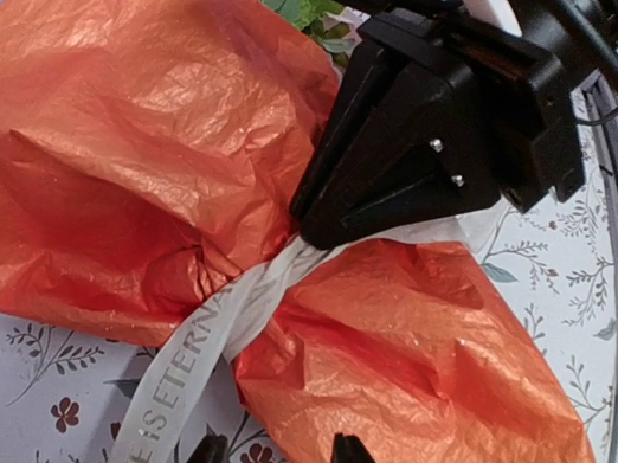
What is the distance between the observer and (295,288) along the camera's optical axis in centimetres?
15.1

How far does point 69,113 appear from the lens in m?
0.109

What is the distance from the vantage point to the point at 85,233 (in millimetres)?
133

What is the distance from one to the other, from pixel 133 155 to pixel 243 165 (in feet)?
0.124

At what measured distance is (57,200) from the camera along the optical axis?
11.9 centimetres

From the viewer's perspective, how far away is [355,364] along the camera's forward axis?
0.139 meters

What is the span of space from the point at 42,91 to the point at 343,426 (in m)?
0.153

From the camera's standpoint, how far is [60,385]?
0.164m

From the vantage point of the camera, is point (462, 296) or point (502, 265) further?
point (502, 265)

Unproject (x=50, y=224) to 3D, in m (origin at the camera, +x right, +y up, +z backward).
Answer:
(-0.094, 0.003, -0.127)

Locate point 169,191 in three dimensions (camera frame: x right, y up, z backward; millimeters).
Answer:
(-42, 12, -117)

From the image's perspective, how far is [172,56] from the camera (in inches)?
5.10

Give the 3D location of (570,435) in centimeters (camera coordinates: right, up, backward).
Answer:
(9.6, -7.2, -11.3)

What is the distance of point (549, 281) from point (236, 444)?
21.0 centimetres

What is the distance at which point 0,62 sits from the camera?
101mm

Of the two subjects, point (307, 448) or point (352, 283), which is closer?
point (307, 448)

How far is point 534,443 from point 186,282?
0.144 meters

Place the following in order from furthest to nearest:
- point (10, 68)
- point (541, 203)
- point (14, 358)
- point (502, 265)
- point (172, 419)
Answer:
point (541, 203) → point (502, 265) → point (14, 358) → point (172, 419) → point (10, 68)

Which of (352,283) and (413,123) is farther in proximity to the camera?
(352,283)

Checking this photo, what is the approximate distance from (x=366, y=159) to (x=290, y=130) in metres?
0.031

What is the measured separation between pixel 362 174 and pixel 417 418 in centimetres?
8.9

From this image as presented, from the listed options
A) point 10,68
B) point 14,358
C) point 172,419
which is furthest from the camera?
point 14,358

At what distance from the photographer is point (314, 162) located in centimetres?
15.3
